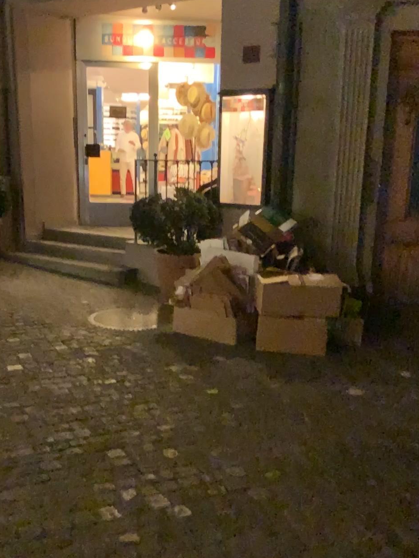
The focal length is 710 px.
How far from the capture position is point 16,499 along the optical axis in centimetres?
284

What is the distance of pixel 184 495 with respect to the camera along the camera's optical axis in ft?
9.74

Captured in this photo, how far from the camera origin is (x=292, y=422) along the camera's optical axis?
391 centimetres

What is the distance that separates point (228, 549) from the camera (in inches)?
101

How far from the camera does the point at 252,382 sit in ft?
15.0

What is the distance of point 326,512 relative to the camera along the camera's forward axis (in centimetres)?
292

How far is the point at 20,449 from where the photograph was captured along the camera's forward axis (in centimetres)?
332

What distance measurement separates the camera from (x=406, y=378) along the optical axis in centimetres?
470

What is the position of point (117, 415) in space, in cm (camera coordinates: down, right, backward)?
(74, -50, -382)

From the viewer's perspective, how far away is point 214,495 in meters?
2.99
